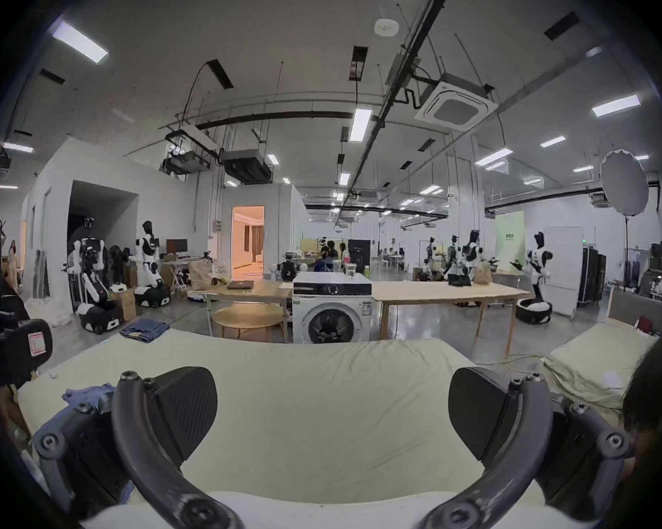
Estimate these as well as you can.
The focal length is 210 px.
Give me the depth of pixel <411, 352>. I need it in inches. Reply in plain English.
Relative to the camera, pixel <411, 352> sits at a depth of 37.5 inches.

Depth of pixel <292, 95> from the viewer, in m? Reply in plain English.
From where the picture was taken, pixel <292, 95> is about 4.016 meters away.

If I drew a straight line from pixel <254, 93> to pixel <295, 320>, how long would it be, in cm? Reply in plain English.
The vector from pixel <254, 93> to pixel <295, 320> has a length of 567.0 centimeters.

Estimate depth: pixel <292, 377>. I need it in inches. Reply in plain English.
The depth of pixel <292, 377> is 29.7 inches.

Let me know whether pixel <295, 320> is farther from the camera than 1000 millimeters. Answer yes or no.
Yes.

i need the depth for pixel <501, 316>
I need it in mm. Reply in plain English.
In this image, the depth of pixel <501, 316> is roughly 2821 millimeters.

